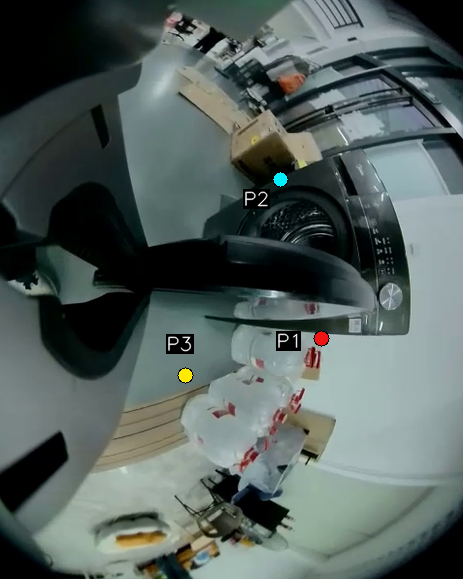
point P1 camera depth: 95.0 cm
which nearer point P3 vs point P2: point P2
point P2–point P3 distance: 98.4 cm
